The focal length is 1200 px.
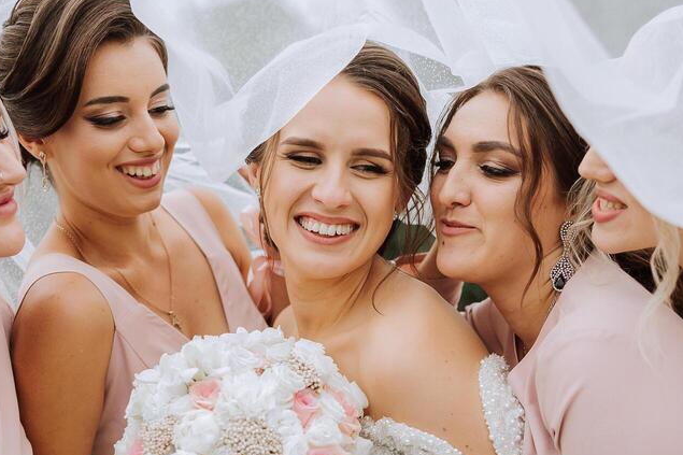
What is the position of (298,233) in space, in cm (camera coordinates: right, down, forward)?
(-10, 2, 291)

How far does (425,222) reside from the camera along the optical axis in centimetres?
343

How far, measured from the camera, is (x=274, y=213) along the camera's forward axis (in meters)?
2.96

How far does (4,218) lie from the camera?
103 inches

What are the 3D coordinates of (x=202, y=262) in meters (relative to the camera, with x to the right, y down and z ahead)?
(-0.41, 0.10, 3.51)

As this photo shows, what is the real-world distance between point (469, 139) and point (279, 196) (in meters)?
0.48

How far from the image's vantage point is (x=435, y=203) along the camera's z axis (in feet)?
9.88

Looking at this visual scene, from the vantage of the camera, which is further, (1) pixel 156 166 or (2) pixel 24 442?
(1) pixel 156 166

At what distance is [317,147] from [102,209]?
695mm

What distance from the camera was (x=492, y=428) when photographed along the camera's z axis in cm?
264

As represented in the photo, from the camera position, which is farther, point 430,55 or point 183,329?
point 183,329

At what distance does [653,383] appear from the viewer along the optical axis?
2.34 m

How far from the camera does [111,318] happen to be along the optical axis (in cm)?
301

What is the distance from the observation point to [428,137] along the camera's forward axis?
3.05 metres

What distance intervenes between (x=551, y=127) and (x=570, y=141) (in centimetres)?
6

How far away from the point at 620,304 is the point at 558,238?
0.44 metres

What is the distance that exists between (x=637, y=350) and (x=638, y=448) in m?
0.20

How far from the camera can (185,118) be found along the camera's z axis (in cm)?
267

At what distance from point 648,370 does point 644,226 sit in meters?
0.32

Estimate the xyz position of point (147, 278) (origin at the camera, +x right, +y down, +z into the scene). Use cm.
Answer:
(-54, 14, 335)

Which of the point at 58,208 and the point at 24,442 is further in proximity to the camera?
the point at 58,208
